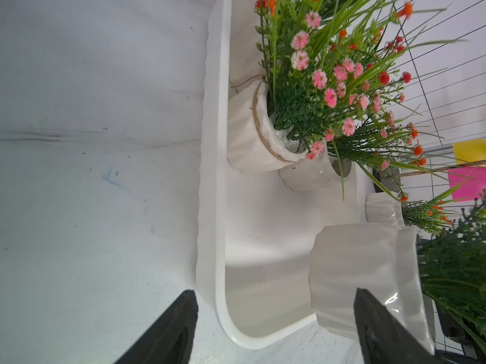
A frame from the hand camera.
Input: Which way should the end effector shift to line up with the potted gypsophila at (485, 263), left or right? Return JSON.
Output: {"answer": "right"}
Input: Do you know how far the fingertips are from the white tray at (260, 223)? Use centimetres. Return JSON.
Output: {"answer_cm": 17.8}
Input: What distance along the pointing axis separates the jaws from the potted gypsophila at (485, 263)? Use centimetres. Return JSON.
Output: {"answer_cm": 3.4}
